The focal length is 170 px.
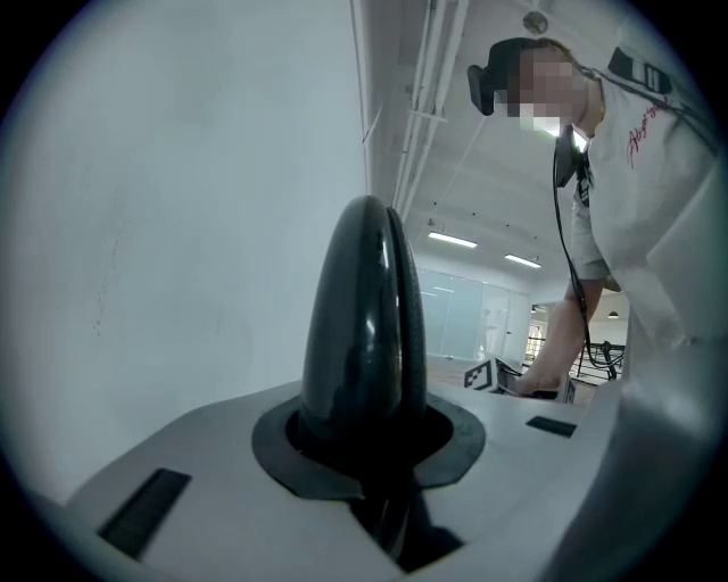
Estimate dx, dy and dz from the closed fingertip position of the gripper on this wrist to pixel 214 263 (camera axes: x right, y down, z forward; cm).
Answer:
(-28.2, -10.5, 14.5)

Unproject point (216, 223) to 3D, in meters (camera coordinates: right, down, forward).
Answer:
(-0.262, -0.122, 0.239)

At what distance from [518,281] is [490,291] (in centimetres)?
120.5

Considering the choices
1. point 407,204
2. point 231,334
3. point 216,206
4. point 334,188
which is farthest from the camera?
point 407,204

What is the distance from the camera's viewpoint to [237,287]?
0.326 meters

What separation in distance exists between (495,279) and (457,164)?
3.644 meters

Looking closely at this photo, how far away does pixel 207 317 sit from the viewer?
0.838 feet

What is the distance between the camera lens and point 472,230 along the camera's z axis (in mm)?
3873

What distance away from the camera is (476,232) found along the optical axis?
3.894m

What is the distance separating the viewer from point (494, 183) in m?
2.482

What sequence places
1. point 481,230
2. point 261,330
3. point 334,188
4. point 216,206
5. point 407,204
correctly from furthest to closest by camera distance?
point 481,230 → point 407,204 → point 334,188 → point 261,330 → point 216,206

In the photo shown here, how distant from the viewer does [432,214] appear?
12.638ft

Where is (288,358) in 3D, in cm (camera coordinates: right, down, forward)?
(-30.7, 27.5, 64.1)

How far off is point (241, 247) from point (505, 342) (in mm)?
6448

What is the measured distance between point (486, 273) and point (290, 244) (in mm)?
5564

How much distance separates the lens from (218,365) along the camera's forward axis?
0.289 m

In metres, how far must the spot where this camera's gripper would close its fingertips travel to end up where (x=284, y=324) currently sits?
0.557

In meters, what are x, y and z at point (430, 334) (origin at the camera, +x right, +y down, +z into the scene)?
(1.829, 1.190, 4.435)

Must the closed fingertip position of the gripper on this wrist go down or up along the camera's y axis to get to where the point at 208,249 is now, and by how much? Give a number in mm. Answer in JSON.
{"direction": "up", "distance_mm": 127}

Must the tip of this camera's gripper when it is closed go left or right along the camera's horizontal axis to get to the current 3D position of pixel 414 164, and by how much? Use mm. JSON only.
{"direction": "right", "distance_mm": 625}

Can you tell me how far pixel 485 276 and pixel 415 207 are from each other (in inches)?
115.11

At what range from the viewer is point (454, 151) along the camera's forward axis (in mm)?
2156

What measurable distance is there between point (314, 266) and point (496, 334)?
5.781 m

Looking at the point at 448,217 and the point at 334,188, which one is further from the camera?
the point at 448,217

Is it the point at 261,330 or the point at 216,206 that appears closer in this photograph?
the point at 216,206

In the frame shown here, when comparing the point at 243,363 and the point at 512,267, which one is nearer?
the point at 243,363

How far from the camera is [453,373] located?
3131mm
